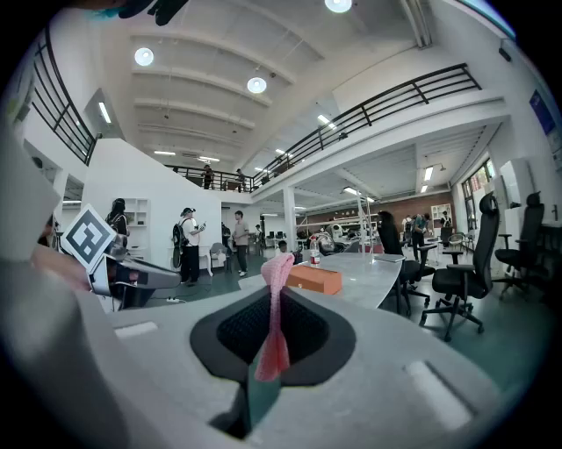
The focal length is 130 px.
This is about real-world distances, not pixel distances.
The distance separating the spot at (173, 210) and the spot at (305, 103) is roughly 449cm.
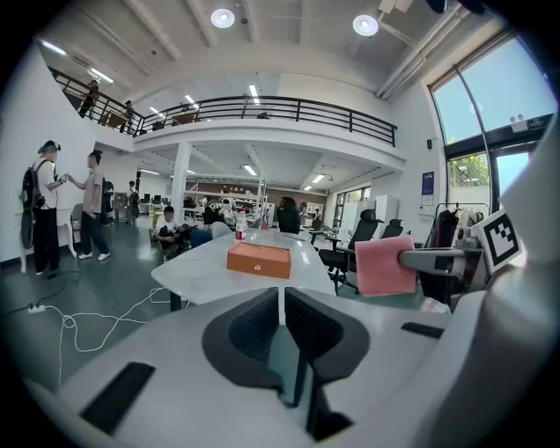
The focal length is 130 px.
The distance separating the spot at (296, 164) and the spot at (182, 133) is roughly 337cm.
